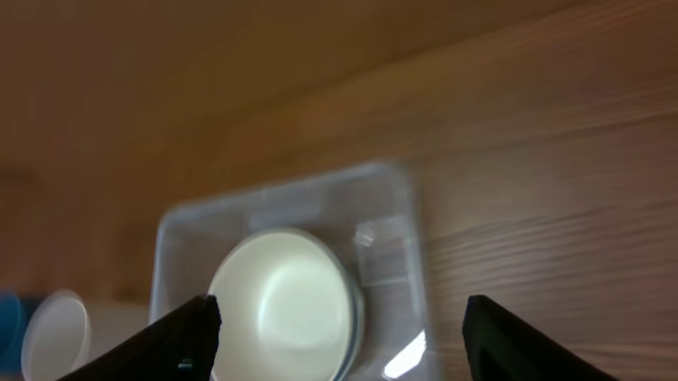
Quick one: depth of the container at (350,205)? Answer in cm. Round it. Leave out the unit.

43

Left or right of the claw is the container at (350,205)?

right

